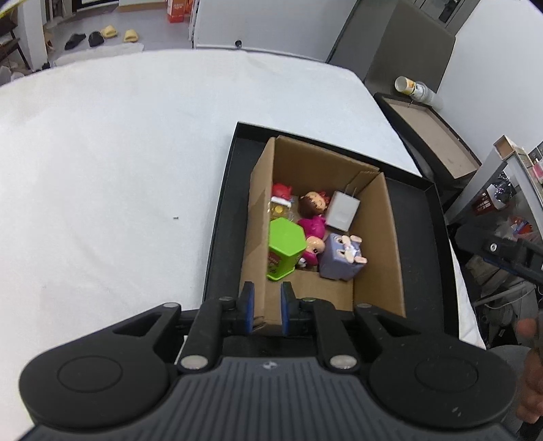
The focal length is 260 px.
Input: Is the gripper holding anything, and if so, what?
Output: No, it doesn't appear to be holding anything
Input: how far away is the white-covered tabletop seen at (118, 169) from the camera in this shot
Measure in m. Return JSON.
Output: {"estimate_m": 0.320}
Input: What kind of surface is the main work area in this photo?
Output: A white tabletop with a black mat
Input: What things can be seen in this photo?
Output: An open cardboard box with a green container, a lavender cube-shaped toy, a whitish box and some red and pink items, plus a black mat, a white tabletop, a black gripper and part of a person's hand.
